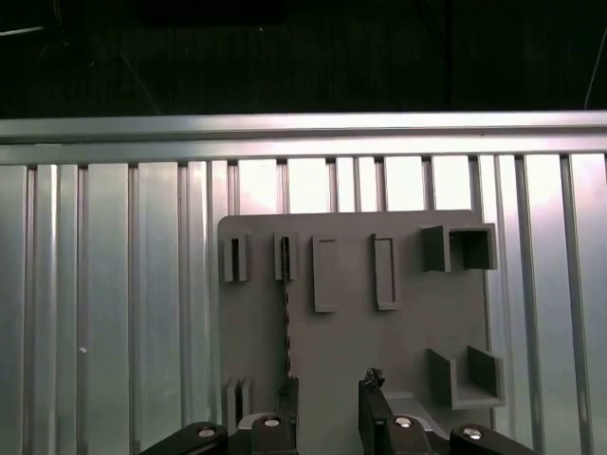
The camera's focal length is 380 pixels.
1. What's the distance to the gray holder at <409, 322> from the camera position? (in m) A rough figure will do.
0.29m
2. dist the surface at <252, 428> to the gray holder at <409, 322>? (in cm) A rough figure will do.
21cm
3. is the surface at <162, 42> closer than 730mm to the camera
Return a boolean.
false
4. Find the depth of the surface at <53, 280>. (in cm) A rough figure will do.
29cm
